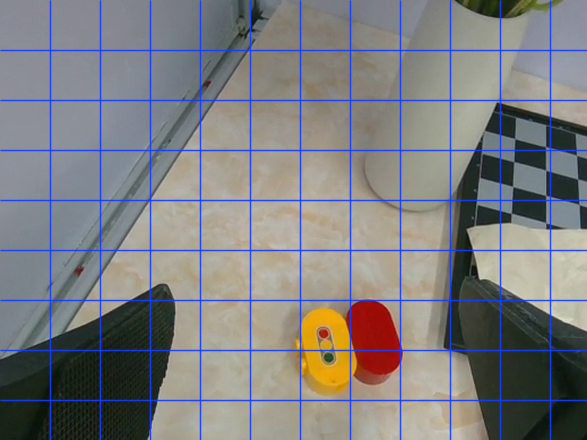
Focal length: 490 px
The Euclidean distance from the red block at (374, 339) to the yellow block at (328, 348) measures 3.8 centimeters.
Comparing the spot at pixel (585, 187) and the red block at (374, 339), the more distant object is the spot at pixel (585, 187).
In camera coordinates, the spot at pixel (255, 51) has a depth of 61.4 centimeters.
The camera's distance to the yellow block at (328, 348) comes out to 38.0 centimeters.
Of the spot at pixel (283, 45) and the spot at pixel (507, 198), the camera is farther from the spot at pixel (283, 45).
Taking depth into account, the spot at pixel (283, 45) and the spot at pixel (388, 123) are 25.0 centimeters apart.
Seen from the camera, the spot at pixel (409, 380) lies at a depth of 40.1 centimeters.
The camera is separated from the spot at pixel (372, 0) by 63.3 centimeters.
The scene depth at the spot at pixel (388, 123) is 43.8 centimeters.
